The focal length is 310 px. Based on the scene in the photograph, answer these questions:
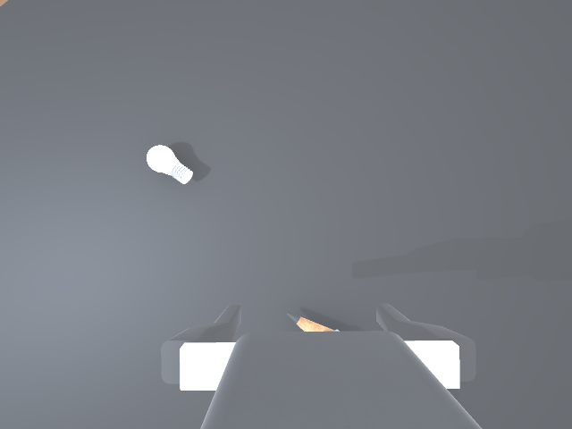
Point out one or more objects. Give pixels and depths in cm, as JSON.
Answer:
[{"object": "bulb", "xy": [168, 164], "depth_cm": 22.2}]

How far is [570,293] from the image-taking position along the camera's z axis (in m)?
0.222

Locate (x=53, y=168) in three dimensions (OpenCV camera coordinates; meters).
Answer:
(-0.185, -0.037, 0.245)

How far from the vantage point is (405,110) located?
0.749 ft

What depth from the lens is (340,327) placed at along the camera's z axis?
231 millimetres

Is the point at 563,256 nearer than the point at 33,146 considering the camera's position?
Yes

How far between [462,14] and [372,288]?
0.696ft

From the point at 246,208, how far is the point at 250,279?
0.054m

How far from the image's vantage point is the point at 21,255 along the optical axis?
246 millimetres

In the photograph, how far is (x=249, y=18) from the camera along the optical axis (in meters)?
0.235

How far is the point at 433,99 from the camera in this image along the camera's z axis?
227 millimetres

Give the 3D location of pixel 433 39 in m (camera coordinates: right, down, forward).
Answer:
(0.109, -0.129, 0.227)

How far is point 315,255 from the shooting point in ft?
0.762

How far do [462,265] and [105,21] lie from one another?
0.332 meters

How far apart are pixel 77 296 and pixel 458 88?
33.2cm

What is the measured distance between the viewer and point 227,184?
9.30 inches
